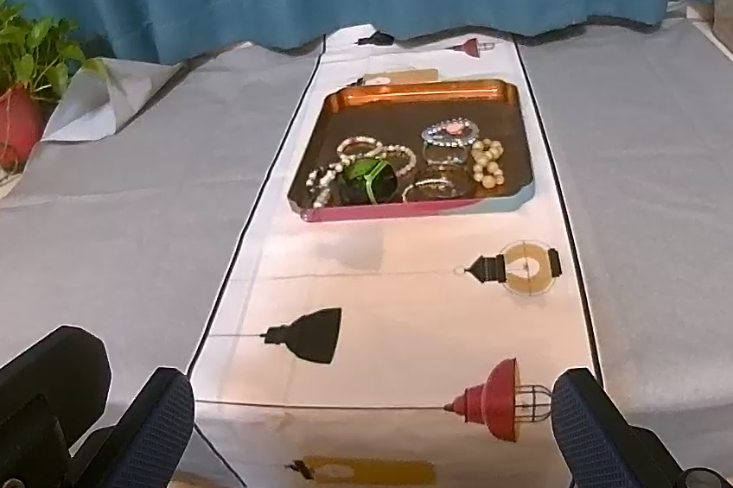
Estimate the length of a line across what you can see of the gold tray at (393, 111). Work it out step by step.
True size ≈ 25.8 cm
Edge pixels: (302, 156), (526, 142)
Apparent size = √((526 - 302)² + (156 - 142)²) = 224 px
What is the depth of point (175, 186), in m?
0.639
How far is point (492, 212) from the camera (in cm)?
49.8
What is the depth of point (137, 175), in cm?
68.2
